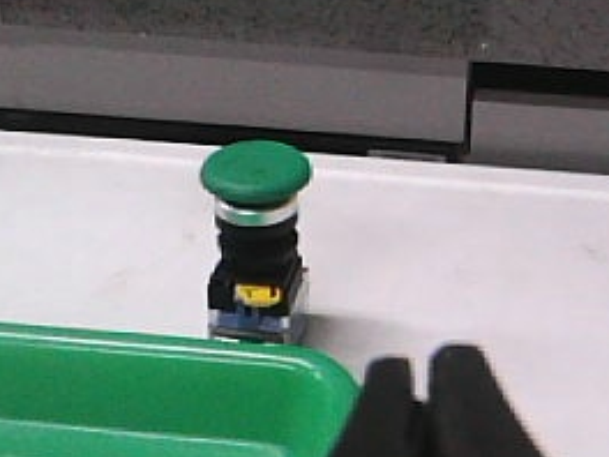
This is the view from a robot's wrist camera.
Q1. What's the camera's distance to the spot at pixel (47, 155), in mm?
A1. 570 millimeters

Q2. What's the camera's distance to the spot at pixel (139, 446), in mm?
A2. 389 millimeters

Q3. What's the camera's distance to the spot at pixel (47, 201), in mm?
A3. 533 millimeters

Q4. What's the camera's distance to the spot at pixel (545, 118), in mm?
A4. 540 millimeters

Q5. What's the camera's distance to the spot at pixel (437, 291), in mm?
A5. 462 millimeters

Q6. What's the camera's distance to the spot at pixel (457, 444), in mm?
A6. 93 millimeters

